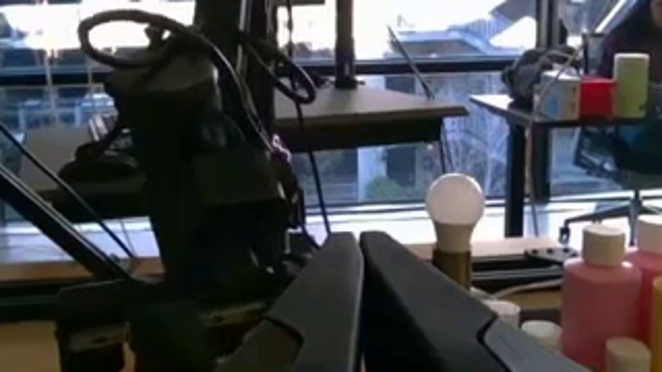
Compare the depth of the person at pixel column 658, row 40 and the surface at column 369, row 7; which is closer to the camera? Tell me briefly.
Closer: the person at pixel column 658, row 40
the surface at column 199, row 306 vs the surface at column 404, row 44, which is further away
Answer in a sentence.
It would be the surface at column 404, row 44.
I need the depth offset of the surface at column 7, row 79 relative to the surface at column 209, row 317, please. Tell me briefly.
by 10.4 feet
